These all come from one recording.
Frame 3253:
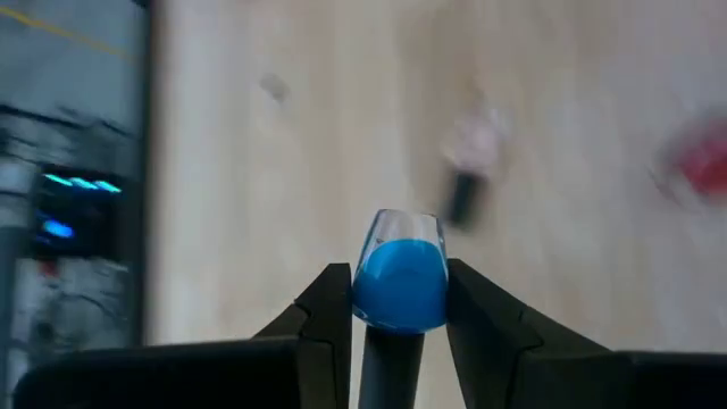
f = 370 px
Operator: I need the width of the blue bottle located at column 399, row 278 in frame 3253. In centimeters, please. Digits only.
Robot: 2.3
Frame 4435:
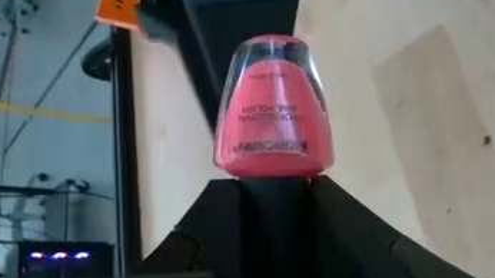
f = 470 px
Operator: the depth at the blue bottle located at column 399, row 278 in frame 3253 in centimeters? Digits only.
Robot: 9.0
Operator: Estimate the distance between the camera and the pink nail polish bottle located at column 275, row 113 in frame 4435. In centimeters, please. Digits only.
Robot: 9.3
